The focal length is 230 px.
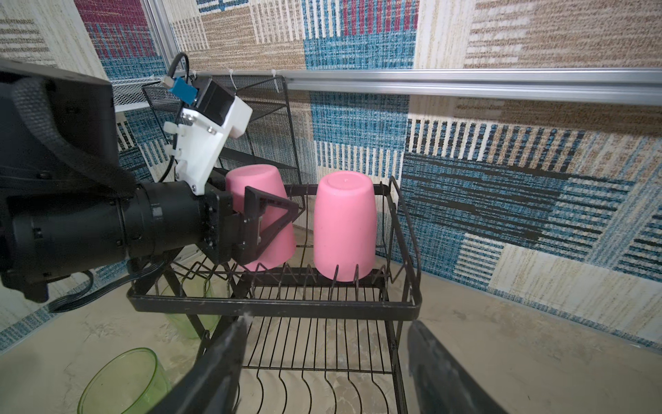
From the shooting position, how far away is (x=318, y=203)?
0.253 meters

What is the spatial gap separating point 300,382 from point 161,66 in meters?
0.784

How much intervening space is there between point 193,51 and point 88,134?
0.608 meters

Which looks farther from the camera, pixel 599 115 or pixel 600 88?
pixel 599 115

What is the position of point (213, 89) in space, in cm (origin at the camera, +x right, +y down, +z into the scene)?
(-9.8, -9.4, 20.2)

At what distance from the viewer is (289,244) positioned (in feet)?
0.948

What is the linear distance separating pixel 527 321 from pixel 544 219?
181mm

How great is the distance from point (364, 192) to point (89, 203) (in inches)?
8.45

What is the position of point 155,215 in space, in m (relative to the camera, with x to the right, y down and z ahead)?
(-0.134, 0.008, 0.181)

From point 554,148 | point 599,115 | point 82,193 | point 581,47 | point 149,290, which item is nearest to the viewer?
point 82,193

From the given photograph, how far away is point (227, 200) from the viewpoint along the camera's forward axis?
0.650ft

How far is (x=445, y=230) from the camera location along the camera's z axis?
1.642 feet

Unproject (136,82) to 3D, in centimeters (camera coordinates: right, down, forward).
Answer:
(-45.5, -27.3, 55.2)

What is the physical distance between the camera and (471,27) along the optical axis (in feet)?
1.083

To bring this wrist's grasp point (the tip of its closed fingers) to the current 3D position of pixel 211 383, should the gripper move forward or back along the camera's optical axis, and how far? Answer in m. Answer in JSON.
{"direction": "back", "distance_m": 0.025}

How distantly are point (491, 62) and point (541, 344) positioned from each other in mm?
441

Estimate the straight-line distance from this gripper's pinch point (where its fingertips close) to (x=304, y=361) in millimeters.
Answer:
346

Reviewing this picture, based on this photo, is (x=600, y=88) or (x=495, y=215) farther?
(x=495, y=215)

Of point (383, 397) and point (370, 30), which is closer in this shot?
point (383, 397)

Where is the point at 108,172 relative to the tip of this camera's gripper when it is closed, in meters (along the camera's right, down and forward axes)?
(-0.143, -0.070, 0.056)

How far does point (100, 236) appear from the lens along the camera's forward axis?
0.518ft

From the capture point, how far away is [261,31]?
0.485 metres

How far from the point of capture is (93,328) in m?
0.468

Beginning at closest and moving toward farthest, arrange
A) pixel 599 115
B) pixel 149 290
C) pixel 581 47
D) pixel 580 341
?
pixel 149 290 → pixel 581 47 → pixel 599 115 → pixel 580 341

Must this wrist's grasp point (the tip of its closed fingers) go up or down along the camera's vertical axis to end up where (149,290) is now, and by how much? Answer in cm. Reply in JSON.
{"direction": "down", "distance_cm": 3.4}

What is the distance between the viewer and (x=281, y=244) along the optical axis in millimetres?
277

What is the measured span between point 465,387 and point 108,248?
21.6 cm
